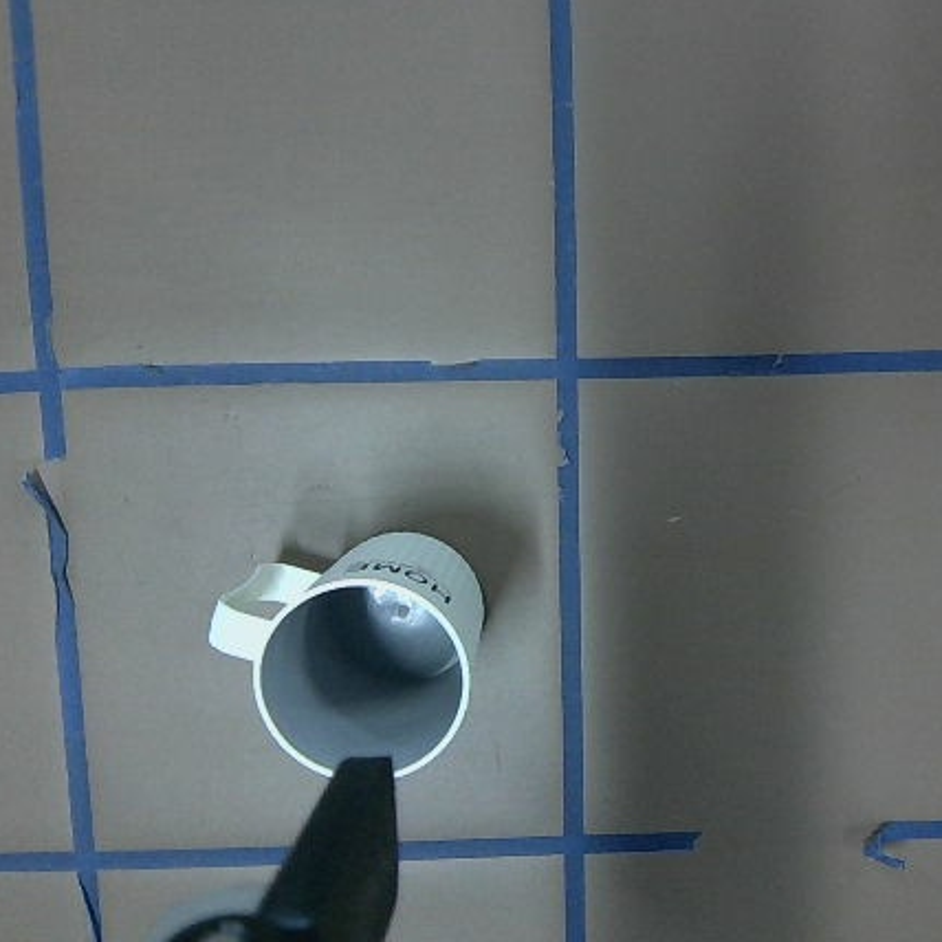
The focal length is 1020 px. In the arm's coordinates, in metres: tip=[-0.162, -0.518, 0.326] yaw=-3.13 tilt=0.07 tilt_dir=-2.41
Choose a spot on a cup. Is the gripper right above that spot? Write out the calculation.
Cup: pixel (362, 656)
Where the gripper would land: (616, 490)
Offset right in the image ≈ -0.125 m
Offset up in the image ≈ -0.079 m
Image right, in the arm's axes = (cos(yaw), sin(yaw)) = (cos(-3.13), sin(-3.13)) = (-1.000, -0.012)
Image up, in the arm's axes = (-sin(yaw), cos(yaw)) = (0.012, -1.000)
Move = offset right × image right + offset up × image up = -0.125 × (-1.000, -0.012) + (-0.079) × (0.012, -1.000) = (0.124, 0.081) m
New position = tip + move = (-0.162, -0.518) + (0.124, 0.081) = (-0.038, -0.437) m
Length of the move = √(0.124² + 0.081²) = 0.148 m
Lined up (within 0.02 m)? 0.148 ≥ 0.02, so no
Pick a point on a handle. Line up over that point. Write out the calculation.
Handle: pixel (241, 628)
Where the gripper would land: (616, 490)
Offset right in the image ≈ -0.163 m
Offset up in the image ≈ -0.047 m
Image right, in the arm's axes = (cos(yaw), sin(yaw)) = (cos(-3.13), sin(-3.13)) = (-1.000, -0.012)
Image up, in the arm's axes = (-sin(yaw), cos(yaw)) = (0.012, -1.000)
Move = offset right × image right + offset up × image up = -0.163 × (-1.000, -0.012) + (-0.047) × (0.012, -1.000) = (0.162, 0.049) m
New position = tip + move = (-0.162, -0.518) + (0.162, 0.049) = (0.000, -0.469) m
Length of the move = √(0.162² + 0.049²) = 0.169 m
Lined up before the move (within 0.02 m)? 0.169 ≥ 0.02, so no
